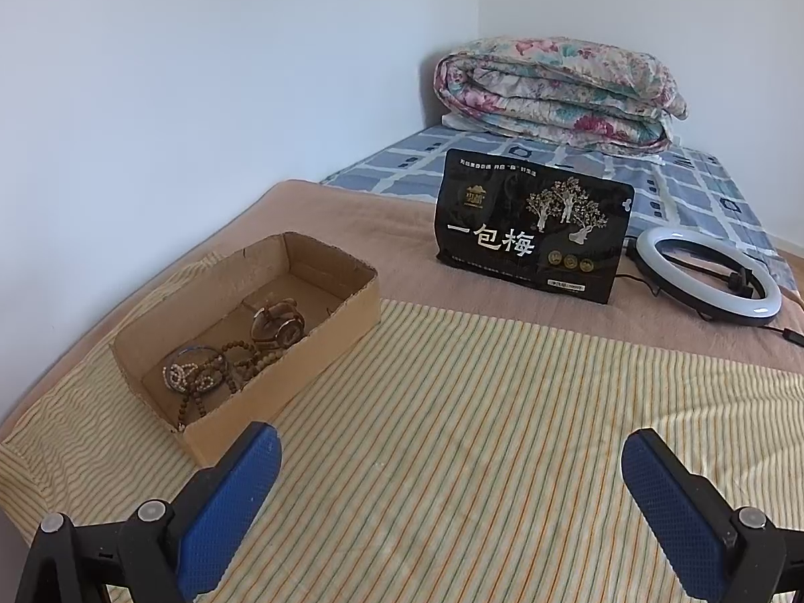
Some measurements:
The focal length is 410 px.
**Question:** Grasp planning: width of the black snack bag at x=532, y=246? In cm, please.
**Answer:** 15.0 centimetres

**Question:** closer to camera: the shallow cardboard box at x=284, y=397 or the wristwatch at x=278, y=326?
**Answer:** the shallow cardboard box

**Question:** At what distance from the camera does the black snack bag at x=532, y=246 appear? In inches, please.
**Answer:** 19.3 inches

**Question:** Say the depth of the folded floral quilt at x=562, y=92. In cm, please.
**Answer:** 103.7 centimetres

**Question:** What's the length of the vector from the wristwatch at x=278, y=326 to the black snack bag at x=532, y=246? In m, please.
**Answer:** 0.310 metres

